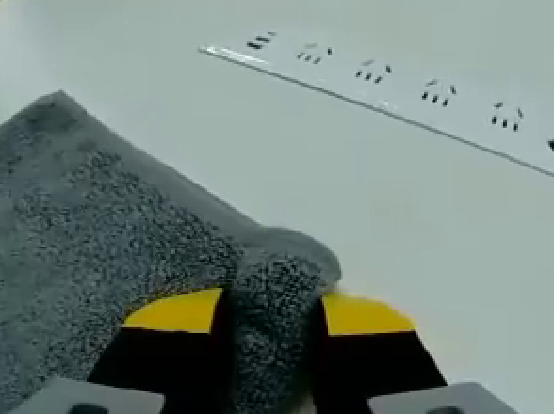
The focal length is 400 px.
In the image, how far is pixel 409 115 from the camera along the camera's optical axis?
19.8cm

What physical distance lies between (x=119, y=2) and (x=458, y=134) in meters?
0.35

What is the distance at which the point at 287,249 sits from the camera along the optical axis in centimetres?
11.9

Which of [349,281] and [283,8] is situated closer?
[349,281]

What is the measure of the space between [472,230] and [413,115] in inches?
3.00

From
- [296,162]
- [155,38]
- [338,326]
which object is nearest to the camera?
[338,326]

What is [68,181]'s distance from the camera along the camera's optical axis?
15.4 cm

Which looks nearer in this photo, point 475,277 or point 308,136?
point 475,277

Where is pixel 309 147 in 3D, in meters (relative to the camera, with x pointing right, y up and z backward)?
(0.016, 0.028, -0.188)

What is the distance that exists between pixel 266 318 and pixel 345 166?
0.303 feet

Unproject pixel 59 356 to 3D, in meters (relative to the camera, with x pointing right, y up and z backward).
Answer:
(-0.069, -0.053, -0.111)

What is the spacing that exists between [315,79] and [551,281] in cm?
16.8

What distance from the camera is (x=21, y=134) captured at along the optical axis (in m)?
0.17

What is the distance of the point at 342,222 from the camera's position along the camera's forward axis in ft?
0.52

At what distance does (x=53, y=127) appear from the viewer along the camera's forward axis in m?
0.17

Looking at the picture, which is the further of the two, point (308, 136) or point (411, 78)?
point (411, 78)

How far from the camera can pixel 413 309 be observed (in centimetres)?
13.1

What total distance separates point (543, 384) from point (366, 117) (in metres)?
0.15

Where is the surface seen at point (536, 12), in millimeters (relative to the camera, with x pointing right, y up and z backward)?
(244, 162, -278)

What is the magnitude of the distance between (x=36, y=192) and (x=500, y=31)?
32.5 centimetres

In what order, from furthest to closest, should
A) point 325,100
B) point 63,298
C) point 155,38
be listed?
point 155,38
point 325,100
point 63,298

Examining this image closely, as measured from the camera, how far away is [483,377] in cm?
11.1

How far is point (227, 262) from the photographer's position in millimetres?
129
